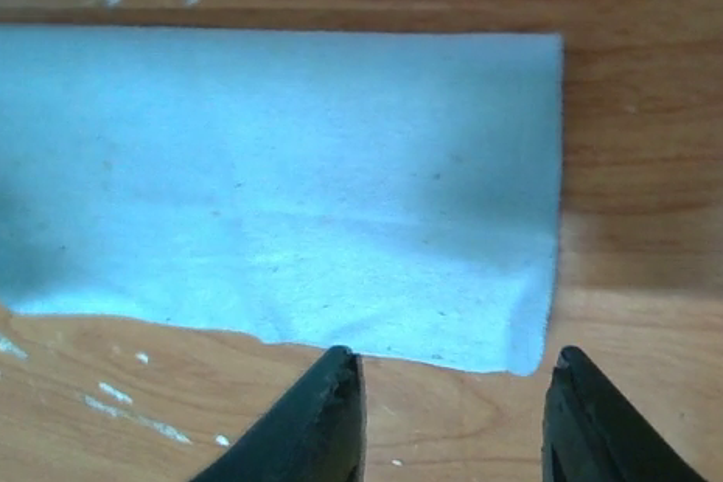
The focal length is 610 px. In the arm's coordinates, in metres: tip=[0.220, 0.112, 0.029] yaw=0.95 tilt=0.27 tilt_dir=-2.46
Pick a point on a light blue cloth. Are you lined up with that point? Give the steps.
Light blue cloth: at (319, 188)
Going straight down, the gripper lands at: (483, 293)
Error right in the picture: about -0.031 m
Error up in the picture: about 0.019 m
Picture right, in the arm's axes = (cos(yaw), sin(yaw)) = (cos(0.95), sin(0.95)) = (0.582, 0.813)
Picture up, in the arm's axes = (-sin(yaw), cos(yaw)) = (-0.813, 0.582)
Move = error right * picture right + error up * picture up = -0.031 * (0.582, 0.813) + 0.019 * (-0.813, 0.582) = (-0.033, -0.014) m
New position = tip + move = (0.220, 0.112) + (-0.033, -0.014) = (0.187, 0.098) m
Distance to move = sqrt((-0.033)^2 + (-0.014)^2) = 0.036 m
Lined up (within 0.02 m)? 0.036 >= 0.02, so no
